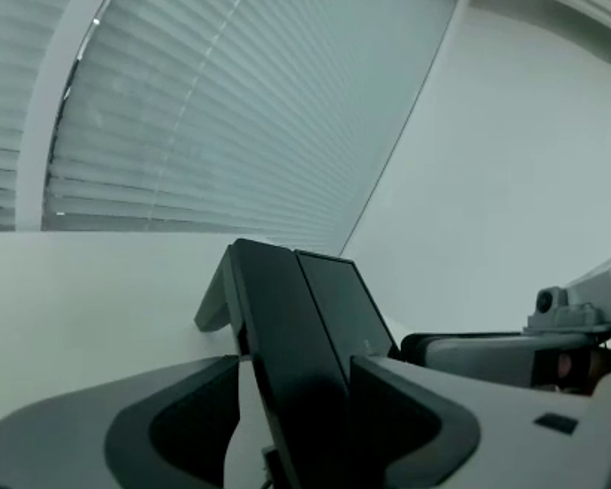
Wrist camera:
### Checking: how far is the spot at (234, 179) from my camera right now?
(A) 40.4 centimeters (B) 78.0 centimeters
(A) 40.4 centimeters

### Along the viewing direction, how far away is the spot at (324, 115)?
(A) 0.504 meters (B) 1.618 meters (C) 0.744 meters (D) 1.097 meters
(A) 0.504 meters

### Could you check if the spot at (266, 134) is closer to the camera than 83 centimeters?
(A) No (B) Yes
(B) Yes

